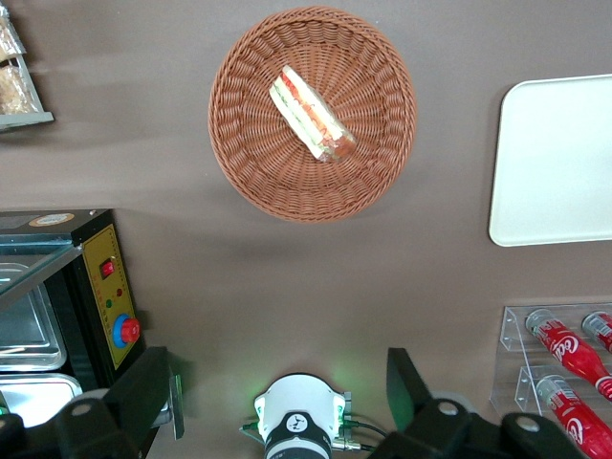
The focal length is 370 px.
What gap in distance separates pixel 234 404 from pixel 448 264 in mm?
529

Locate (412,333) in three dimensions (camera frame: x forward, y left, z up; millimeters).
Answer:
(719, -202, -192)

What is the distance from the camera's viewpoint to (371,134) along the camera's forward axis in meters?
0.569

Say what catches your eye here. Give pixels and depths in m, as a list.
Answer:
- sandwich (311,114): 0.476 m
- basket (249,163): 0.583 m

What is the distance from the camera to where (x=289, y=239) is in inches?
25.62

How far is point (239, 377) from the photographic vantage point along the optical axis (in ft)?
2.505

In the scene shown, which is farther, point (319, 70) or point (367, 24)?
point (319, 70)

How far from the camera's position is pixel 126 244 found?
65.7 centimetres

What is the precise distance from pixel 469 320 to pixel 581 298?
20.7 centimetres

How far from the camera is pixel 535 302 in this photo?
691 millimetres

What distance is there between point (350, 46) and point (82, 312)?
0.556 meters

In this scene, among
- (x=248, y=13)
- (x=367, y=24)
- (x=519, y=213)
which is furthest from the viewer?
(x=519, y=213)

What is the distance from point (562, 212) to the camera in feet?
2.048

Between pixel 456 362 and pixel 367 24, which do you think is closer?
pixel 367 24

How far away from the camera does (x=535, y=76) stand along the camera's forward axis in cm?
55.0

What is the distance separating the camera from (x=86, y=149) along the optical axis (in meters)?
0.598

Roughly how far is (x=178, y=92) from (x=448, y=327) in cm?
63.3

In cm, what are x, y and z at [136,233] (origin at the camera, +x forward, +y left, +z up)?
(65.0, 30.3, 0.1)
